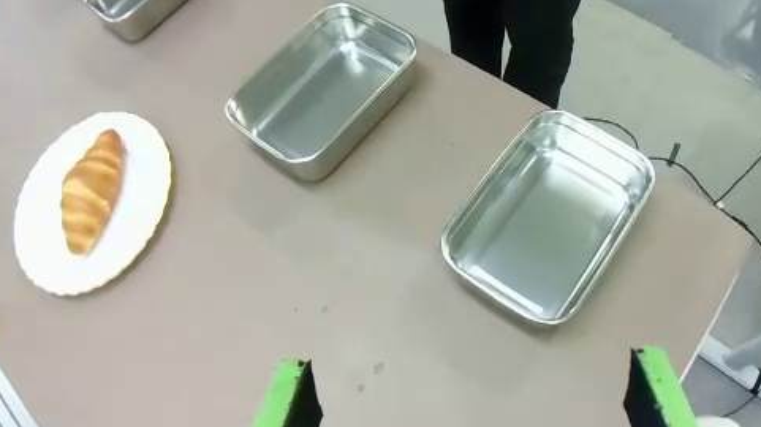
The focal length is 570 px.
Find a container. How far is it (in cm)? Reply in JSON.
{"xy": [340, 73], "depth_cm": 61.8}
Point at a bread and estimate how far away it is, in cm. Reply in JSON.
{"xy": [90, 187], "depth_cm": 52.3}
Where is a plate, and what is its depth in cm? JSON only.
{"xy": [67, 274], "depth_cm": 51.7}
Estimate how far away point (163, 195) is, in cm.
54.8
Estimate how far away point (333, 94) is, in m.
0.61
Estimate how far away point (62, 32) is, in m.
0.70
